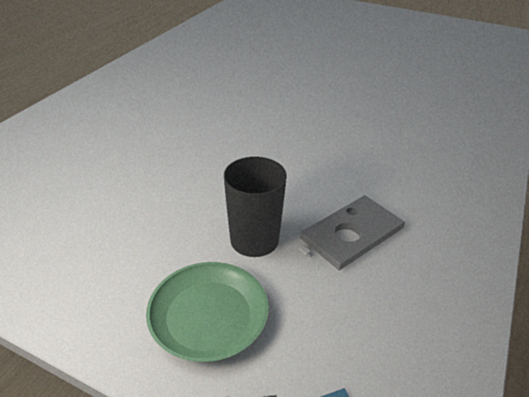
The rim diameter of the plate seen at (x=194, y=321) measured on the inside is 15.4 cm.
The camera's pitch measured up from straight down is 50°.
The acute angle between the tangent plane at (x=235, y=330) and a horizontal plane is 0°.
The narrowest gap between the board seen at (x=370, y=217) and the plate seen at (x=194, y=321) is 12.1 cm.
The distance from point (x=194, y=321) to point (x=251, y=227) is 15.4 cm.
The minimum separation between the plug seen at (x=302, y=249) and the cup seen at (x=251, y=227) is 3.3 cm.
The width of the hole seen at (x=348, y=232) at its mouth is 4.3 cm.
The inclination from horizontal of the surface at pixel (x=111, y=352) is 0°.
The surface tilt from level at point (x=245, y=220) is 87°.
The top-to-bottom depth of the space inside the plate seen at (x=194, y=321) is 1.7 cm.
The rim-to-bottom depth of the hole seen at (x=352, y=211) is 0.9 cm.
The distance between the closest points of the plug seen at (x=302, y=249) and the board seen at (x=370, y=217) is 0.8 cm.
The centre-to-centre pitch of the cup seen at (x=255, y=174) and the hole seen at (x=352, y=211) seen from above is 17.4 cm.
